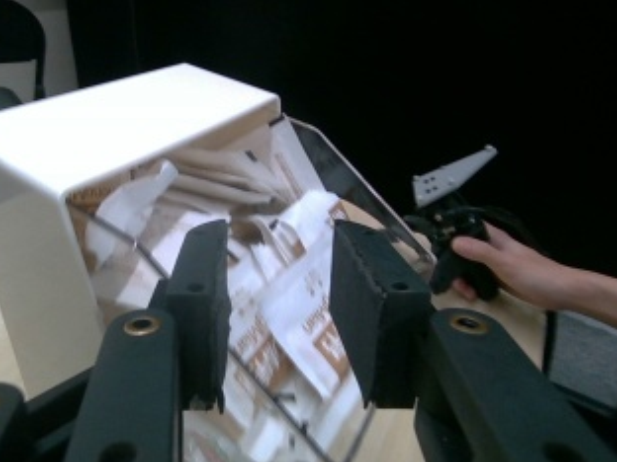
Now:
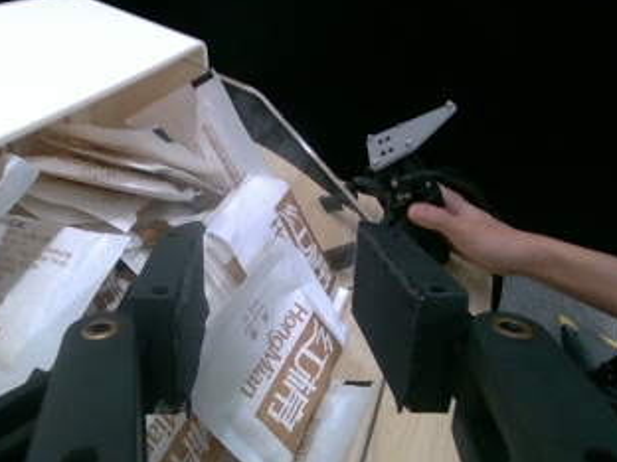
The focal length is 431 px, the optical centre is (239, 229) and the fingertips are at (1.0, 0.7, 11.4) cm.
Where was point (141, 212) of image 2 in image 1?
[231, 212]
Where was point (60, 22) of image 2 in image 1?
[181, 83]
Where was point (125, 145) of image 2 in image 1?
[221, 164]
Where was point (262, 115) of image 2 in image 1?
[320, 147]
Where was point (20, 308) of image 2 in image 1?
[159, 261]
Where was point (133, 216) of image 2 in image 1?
[227, 213]
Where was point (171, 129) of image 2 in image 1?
[255, 152]
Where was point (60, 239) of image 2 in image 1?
[184, 218]
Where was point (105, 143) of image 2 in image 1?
[208, 163]
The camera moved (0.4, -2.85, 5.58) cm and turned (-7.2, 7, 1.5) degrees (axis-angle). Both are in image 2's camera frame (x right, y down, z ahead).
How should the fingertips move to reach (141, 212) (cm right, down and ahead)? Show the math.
Match in image 1: (231, 212)
Lens distortion: small
Without the rotation = (231, 212) rotated by (7.2, -7, -1.5) degrees = (176, 158)
Disparity in y = 158 - 212 = -54 px
Pixels from centre = 158 - 229 = -71 px
Depth = (focal length × move down - pixels from centre × move ahead) / disparity = (431 × (-2.85) - (-71) × 5.58) / (-54) = (-1228.35 - (-396.18)) / (-54) = -832.17 / (-54) = 15.4 cm
Right of the camera = (x - centre x) × depth / focal length = (141 - 239) × 15.4 / 431 = -3.5 cm
Down from the camera = (y - centre y) × depth / focal length = (212 - 229) × 15.4 / 431 = -0.6 cm
Offset = (right, down, depth) - fingertips = (-3.5, -0.6, 15.4) - (1.0, 0.7, 11.4) = (-4.5, -1.3, 4.0) cm
Would the fingertips close on that exact spot? no
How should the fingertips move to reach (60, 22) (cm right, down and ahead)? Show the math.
Match in image 1: (181, 83)
Lens distortion: small
Without the rotation = (181, 83) rotated by (7.2, -7, -1.5) degrees = (117, 17)
Disparity in x = 117 - 60 = 57 px
Pixels from centre = 117 - 239 = -122 px
Depth = (focal length × move right - pixels from centre × move ahead) / disparity = (431 × 0.4 - (-122) × 5.58) / 57 = (172.4 - (-680.76)) / 57 = 853.16 / 57 = 15.0 cm
Right of the camera = (x - centre x) × depth / focal length = (60 - 239) × 15.0 / 431 = -6.2 cm
Down from the camera = (y - centre y) × depth / focal length = (22 - 229) × 15.0 / 431 = -7.2 cm
Offset = (right, down, depth) - fingertips = (-6.2, -7.2, 15.0) - (1.0, 0.7, 11.4) = (-7.2, -7.9, 3.6) cm
Would the fingertips close on that exact spot? no
